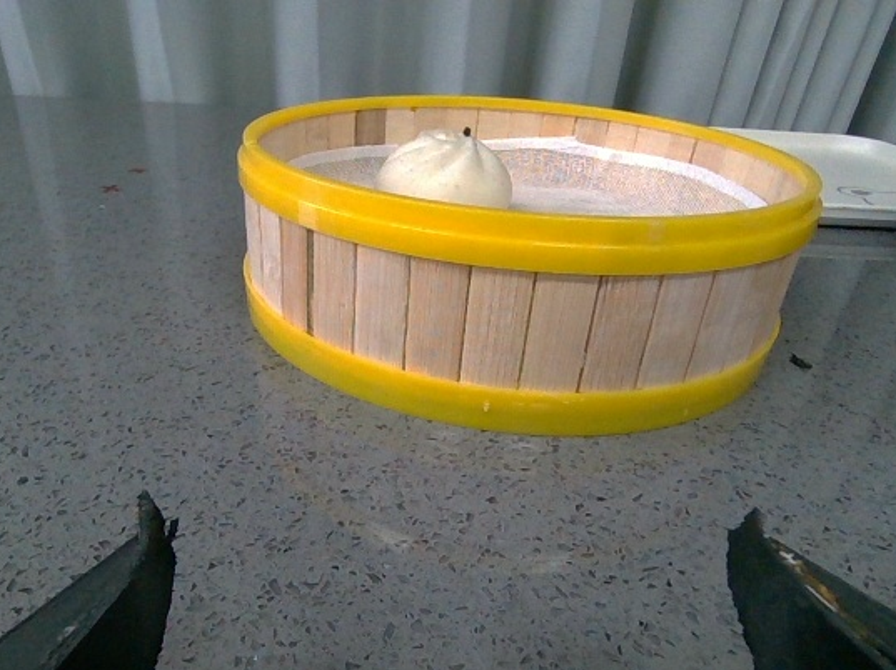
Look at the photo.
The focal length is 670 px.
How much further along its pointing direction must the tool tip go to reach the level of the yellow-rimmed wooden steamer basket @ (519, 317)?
101 millimeters
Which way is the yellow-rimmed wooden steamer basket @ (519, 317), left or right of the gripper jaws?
Right
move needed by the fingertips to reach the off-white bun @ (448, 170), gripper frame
16 millimeters right, then 20 millimeters up, then 195 millimeters forward
